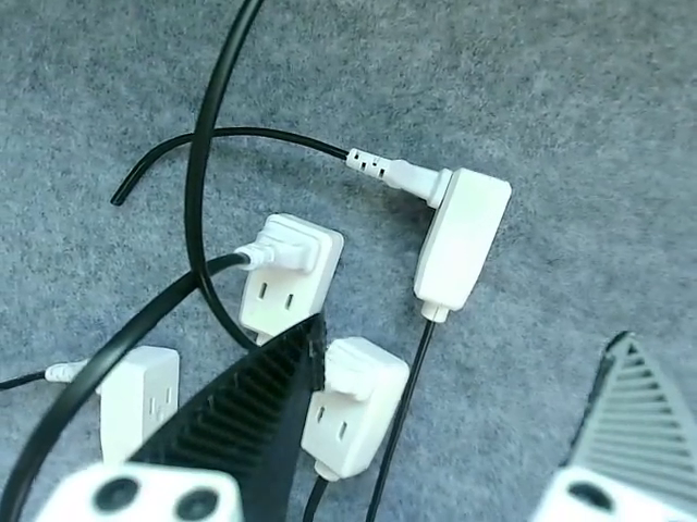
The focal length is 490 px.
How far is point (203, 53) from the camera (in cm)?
20.9
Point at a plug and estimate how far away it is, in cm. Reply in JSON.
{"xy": [463, 233], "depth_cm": 16.6}
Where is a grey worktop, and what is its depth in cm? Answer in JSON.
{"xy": [566, 98], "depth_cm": 18.2}
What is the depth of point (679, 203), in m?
0.18
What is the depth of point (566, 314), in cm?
18.7
